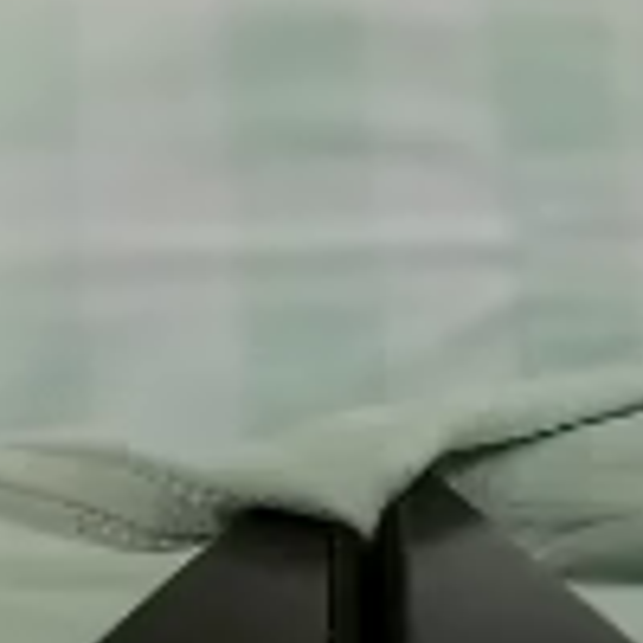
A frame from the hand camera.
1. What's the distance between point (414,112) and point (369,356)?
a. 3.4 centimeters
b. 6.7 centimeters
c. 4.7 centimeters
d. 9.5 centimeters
b.
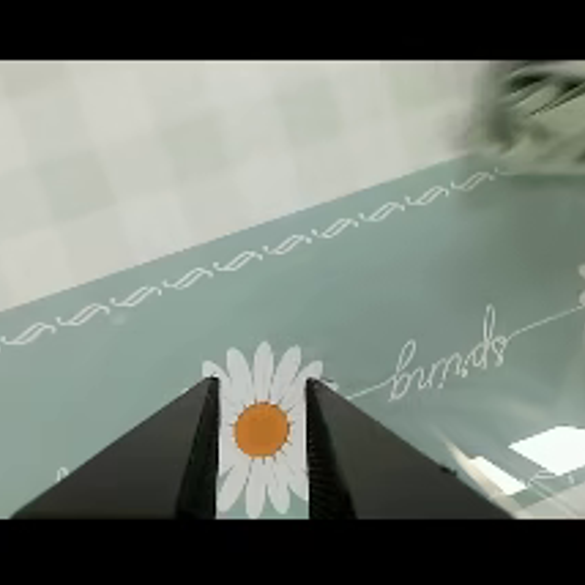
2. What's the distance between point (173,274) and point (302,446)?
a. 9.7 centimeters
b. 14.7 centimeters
b.
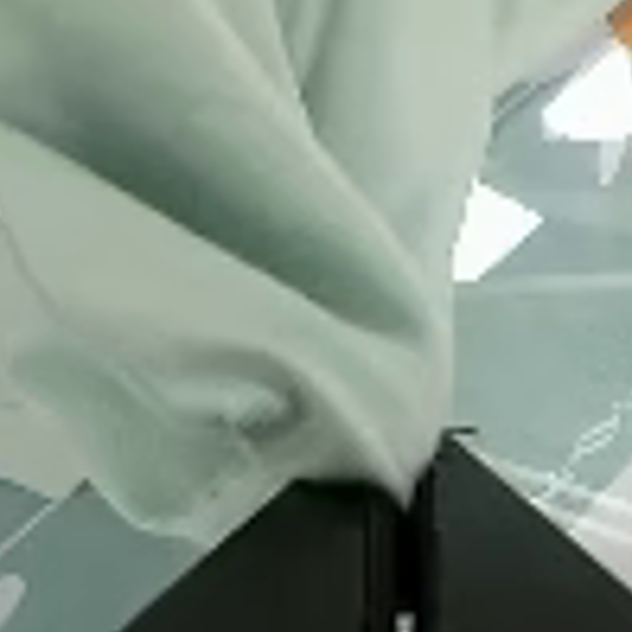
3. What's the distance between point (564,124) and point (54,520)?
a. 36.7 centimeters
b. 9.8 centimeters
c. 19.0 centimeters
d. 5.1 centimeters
c.
